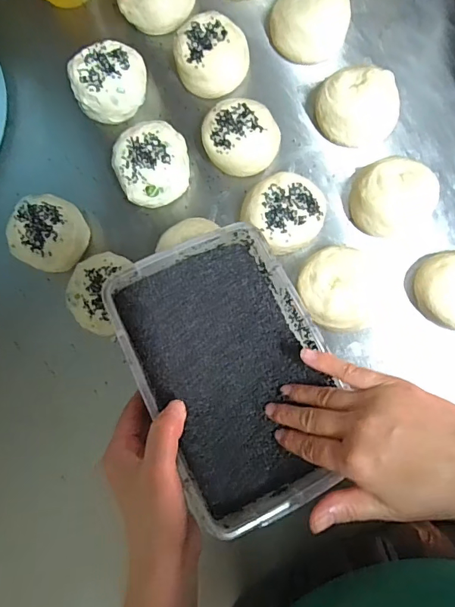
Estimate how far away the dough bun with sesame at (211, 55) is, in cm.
47.7
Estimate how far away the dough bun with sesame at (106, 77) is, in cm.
48.2
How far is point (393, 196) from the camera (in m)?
0.410
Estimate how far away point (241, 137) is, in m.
0.438
